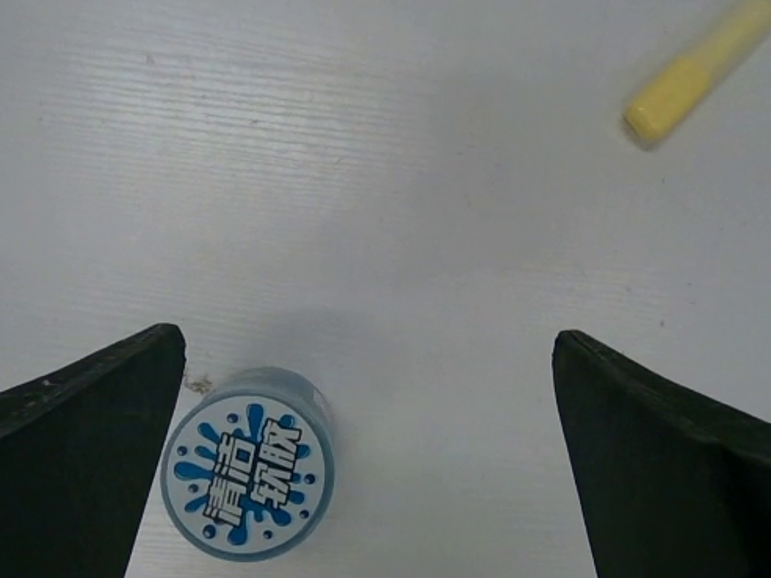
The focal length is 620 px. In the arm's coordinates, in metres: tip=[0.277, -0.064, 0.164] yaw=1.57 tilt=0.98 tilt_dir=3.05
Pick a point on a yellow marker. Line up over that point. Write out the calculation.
Yellow marker: pixel (704, 63)
Going straight down, the gripper lands at: (335, 332)
Error right in the image ≈ 0.183 m
Error up in the image ≈ 0.136 m
Image right, in the arm's axes = (cos(yaw), sin(yaw)) = (cos(1.57), sin(1.57)) = (0.001, 1.000)
Image up, in the arm's axes = (-sin(yaw), cos(yaw)) = (-1.000, 0.001)
Move = error right * image right + error up * image up = 0.183 * (0.001, 1.000) + 0.136 * (-1.000, 0.001) = (-0.136, 0.183) m
Goal = tip + move = (0.277, -0.064) + (-0.136, 0.183) = (0.141, 0.119) m
Distance to move = sqrt((-0.136)^2 + 0.183^2) = 0.228 m
Lined up before the move (within 0.02 m)? 0.228 >= 0.02, so no
